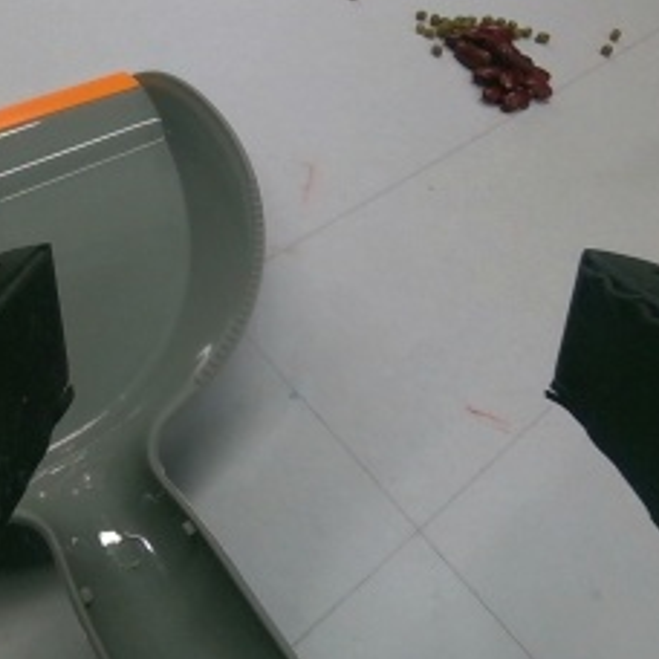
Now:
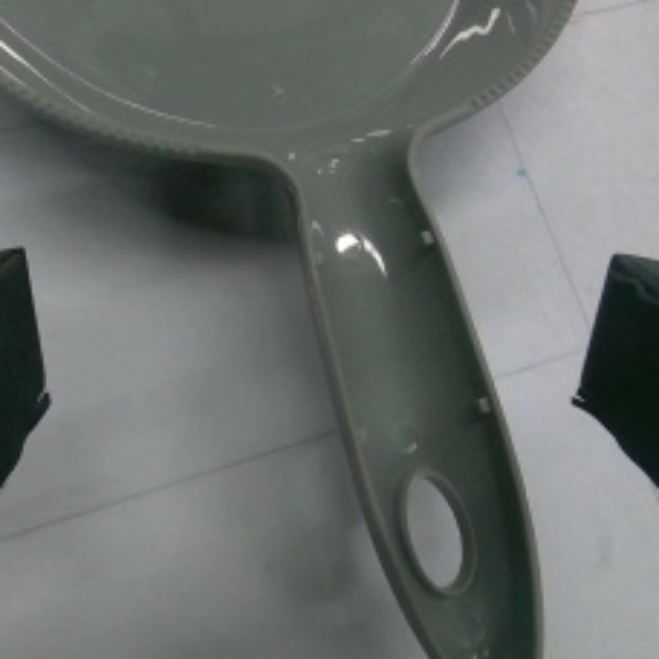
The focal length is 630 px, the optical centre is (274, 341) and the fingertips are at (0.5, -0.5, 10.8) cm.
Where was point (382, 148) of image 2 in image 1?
[126, 451]
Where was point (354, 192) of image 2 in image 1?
[113, 496]
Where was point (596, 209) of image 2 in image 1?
[370, 401]
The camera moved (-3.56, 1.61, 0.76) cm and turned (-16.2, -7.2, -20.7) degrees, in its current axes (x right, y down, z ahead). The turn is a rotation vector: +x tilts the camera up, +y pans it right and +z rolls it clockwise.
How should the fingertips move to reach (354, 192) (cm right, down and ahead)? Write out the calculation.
Same point in image 1: (113, 496)
Lens distortion: small
With the camera's turn undone = (113, 496) rotated by (16.2, 7.2, 20.7) degrees = (185, 267)
Parallax in x = 185 − 354 = -169 px
Pixels from centre = 185 − 274 = -89 px
Depth = (focal length × move right − pixels from centre × move ahead) / parallax = (630 × (-3.56) − (-89) × 0.76) / (-169) = (-2242.8 − (-67.64)) / (-169) = -2175.16 / (-169) = 12.9 cm
Right of the camera = (x − centre x) × depth / focal length = (354 − 274) × 12.9 / 630 = 1.6 cm
Down from the camera = (y − centre y) × depth / focal length = (192 − 341) × 12.9 / 630 = -3.1 cm
From the fingertips = (right, down, depth) − fingertips = (1.6, -3.1, 12.9) − (0.5, -0.5, 10.8) = (1.1, -2.6, 2.1) cm
Is that point where the fingertips would close? no
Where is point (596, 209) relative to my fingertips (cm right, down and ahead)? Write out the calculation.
Same point in image 1: (370, 401)
Lens distortion: small
With the camera's turn undone = (370, 401) rotated by (16.2, 7.2, 20.7) degrees = (457, 270)
Parallax in x = 457 − 596 = -139 px
Pixels from centre = 457 − 274 = 183 px
Depth = (focal length × move right − pixels from centre × move ahead) / parallax = (630 × (-3.56) − 183 × 0.76) / (-139) = (-2242.8 − 139.08) / (-139) = -2381.88 / (-139) = 17.1 cm
Right of the camera = (x − centre x) × depth / focal length = (596 − 274) × 17.1 / 630 = 8.7 cm
Down from the camera = (y − centre y) × depth / focal length = (209 − 341) × 17.1 / 630 = -3.6 cm
From the fingertips = (right, down, depth) − fingertips = (8.7, -3.6, 17.1) − (0.5, -0.5, 10.8) = (8.2, -3.1, 6.3) cm
Is that point where the fingertips would close? no
